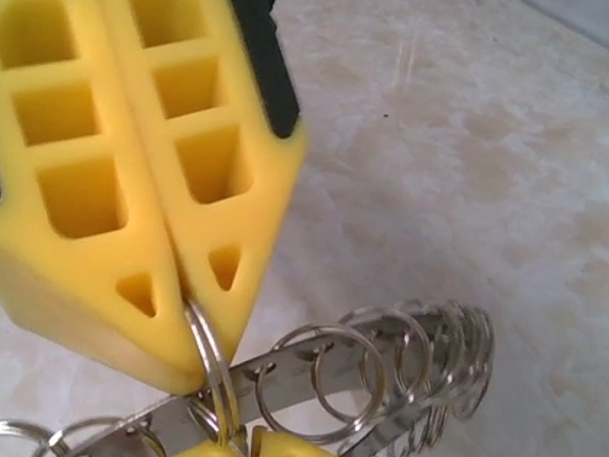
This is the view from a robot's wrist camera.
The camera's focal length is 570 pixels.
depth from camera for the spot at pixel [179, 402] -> 10.4 cm
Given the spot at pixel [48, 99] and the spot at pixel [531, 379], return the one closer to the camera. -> the spot at pixel [48, 99]
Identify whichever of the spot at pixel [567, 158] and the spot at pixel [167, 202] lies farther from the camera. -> the spot at pixel [567, 158]
